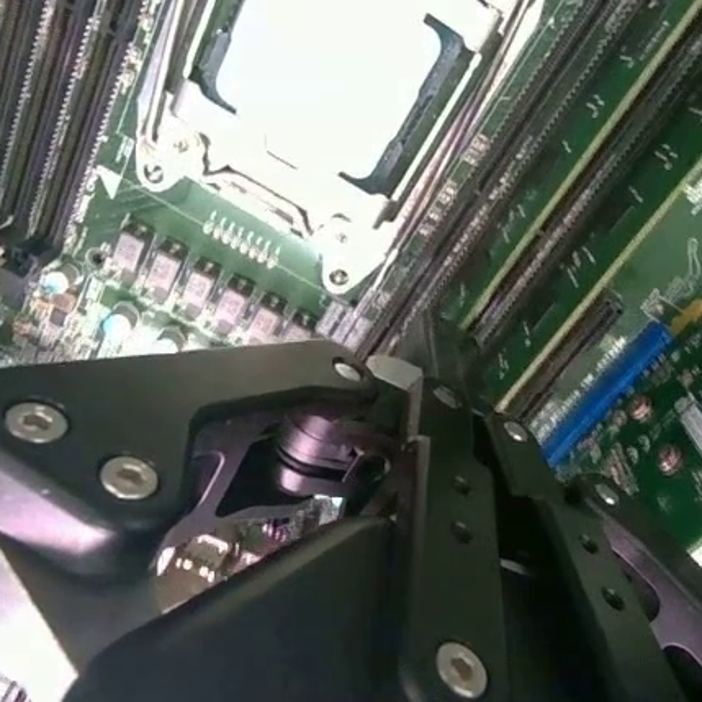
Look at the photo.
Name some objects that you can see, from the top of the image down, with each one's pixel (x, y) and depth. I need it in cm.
- black memory slot: [100, 82]; 16.0 cm
- silver cylindrical capacitor: [59, 279]; 18.0 cm
- black memory slot: [400, 306]; 18.8 cm
- black memory slot: [603, 315]; 18.0 cm
- silver cylindrical capacitor: [123, 319]; 18.7 cm
- silver cylindrical capacitor: [171, 339]; 19.2 cm

